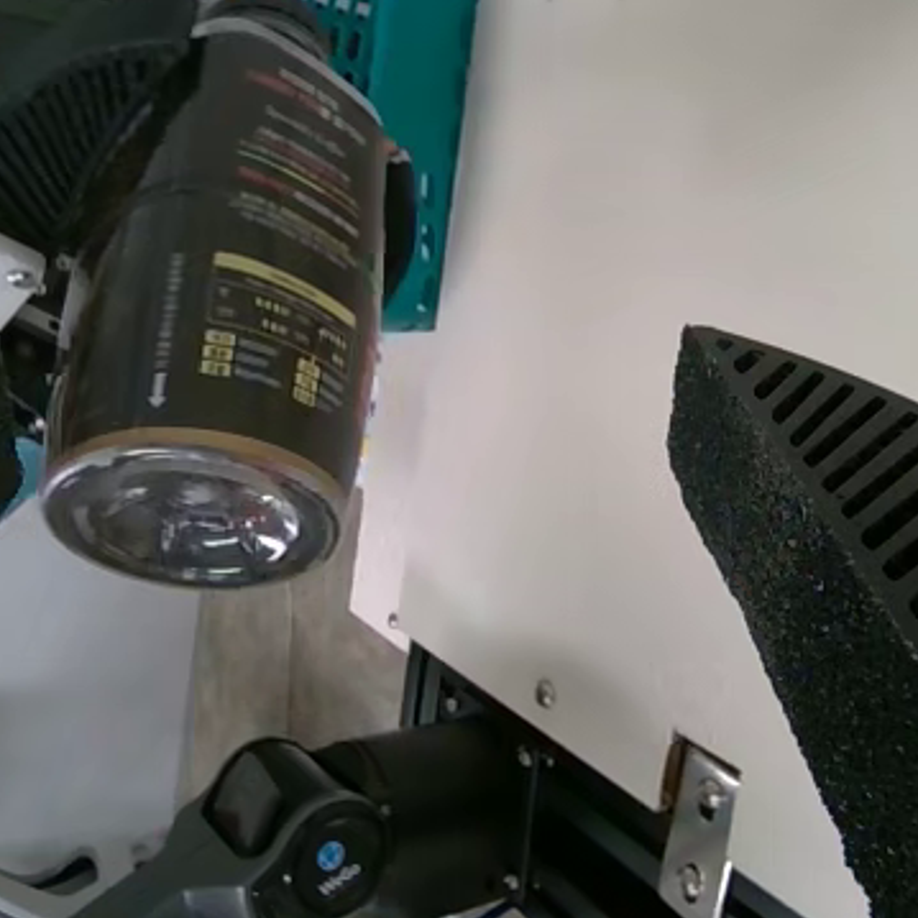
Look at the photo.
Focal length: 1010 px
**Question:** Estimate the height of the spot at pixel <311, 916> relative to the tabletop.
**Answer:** approximately 129mm

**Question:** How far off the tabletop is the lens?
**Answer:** approximately 341mm

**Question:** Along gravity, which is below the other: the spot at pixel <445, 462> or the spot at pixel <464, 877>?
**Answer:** the spot at pixel <445, 462>

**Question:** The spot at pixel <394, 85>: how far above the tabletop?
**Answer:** approximately 54mm

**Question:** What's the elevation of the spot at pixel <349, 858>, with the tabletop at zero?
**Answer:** approximately 109mm

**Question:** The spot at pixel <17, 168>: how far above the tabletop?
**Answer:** approximately 296mm

